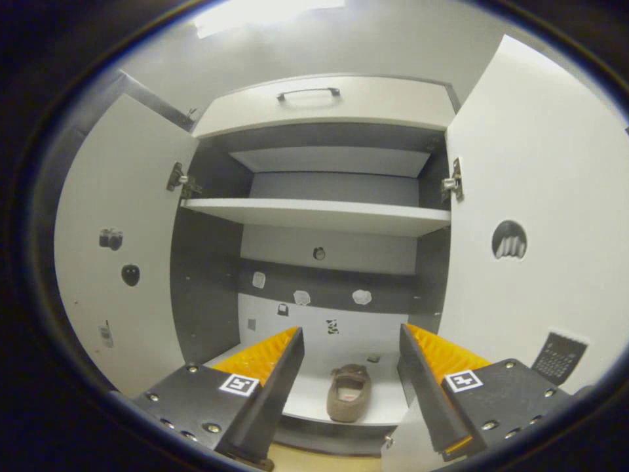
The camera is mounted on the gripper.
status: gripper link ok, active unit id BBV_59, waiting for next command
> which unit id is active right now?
the active unit id is BBV_59.
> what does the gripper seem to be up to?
reaching for or placing a shoe in a cabinet
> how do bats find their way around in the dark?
most bats use echolocation, making high-pitched calls and listening for the echoes.
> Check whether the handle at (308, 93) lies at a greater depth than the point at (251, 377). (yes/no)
Yes.
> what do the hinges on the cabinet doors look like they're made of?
shiny metal
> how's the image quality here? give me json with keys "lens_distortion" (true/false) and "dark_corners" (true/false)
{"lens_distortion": true, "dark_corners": true}
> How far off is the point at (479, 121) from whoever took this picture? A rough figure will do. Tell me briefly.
It's 14 cm away.
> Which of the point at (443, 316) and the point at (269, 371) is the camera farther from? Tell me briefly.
The point at (443, 316) is the farther one.
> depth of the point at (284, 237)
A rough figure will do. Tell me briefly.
Maybe 58 cm.
